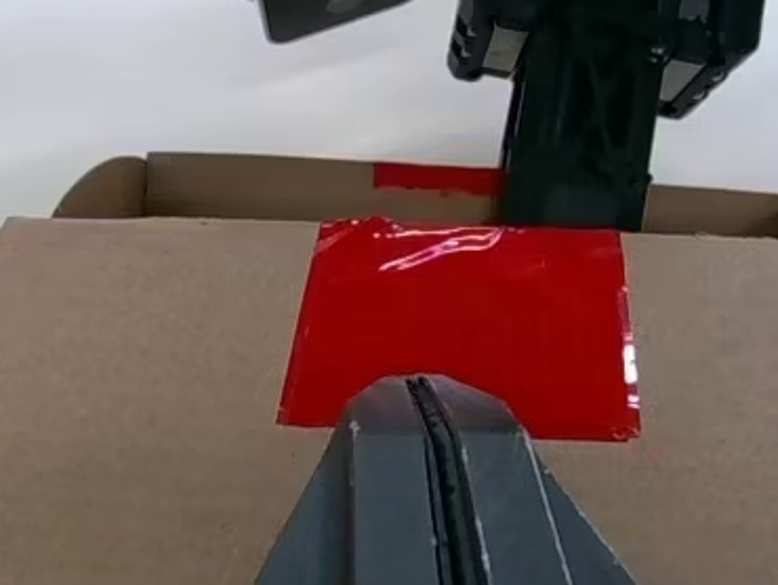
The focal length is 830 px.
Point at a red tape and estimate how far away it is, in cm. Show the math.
Pixel: (507, 310)
Edge pixels: (300, 320), (631, 337)
Size in pixels = sqrt((631 - 300)^2 + (337 - 320)^2) = 331 px
Real size: about 4.7 cm
Distance = focal length * real size / size in pixels = 830 * 4.7 / 331 = 11.8 cm
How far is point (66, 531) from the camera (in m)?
0.101
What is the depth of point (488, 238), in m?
0.127
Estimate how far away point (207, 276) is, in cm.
12.8
